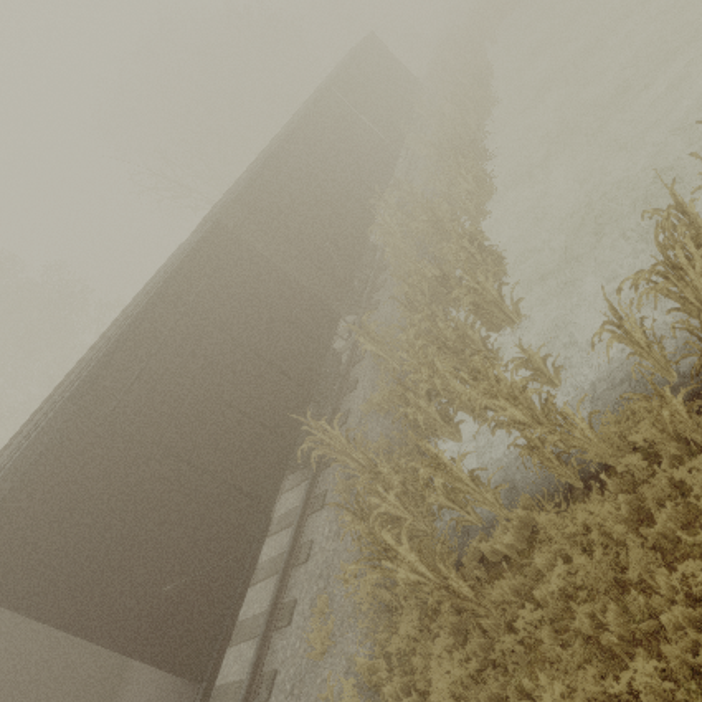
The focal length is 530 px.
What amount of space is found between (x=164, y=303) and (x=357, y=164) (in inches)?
394

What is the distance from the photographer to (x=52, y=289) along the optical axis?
31598 millimetres

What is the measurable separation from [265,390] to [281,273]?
3.24 m

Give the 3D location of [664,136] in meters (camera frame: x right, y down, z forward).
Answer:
(6.72, -4.61, 10.35)

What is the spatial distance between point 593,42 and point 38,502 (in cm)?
2018

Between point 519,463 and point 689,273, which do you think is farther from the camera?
point 519,463

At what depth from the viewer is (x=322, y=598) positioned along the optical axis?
8.76 meters

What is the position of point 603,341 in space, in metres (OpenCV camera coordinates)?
(4.05, -0.18, 8.08)

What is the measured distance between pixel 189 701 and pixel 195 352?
5.22m

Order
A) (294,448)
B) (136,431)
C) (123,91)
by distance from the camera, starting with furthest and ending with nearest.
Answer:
(123,91) → (294,448) → (136,431)

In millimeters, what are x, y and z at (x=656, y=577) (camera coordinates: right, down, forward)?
(2868, 2100, 4845)

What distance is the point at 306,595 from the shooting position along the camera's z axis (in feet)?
30.4

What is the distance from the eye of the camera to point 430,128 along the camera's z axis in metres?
24.5

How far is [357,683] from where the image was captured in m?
7.53

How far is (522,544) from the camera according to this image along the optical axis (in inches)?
271

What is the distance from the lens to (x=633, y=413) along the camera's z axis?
6505 millimetres

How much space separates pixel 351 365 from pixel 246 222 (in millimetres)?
4397

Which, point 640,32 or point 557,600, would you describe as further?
point 640,32

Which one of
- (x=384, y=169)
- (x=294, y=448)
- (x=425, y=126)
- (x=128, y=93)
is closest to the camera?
(x=294, y=448)

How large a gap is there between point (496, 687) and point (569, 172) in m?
11.5

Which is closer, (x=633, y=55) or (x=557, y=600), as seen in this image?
(x=557, y=600)
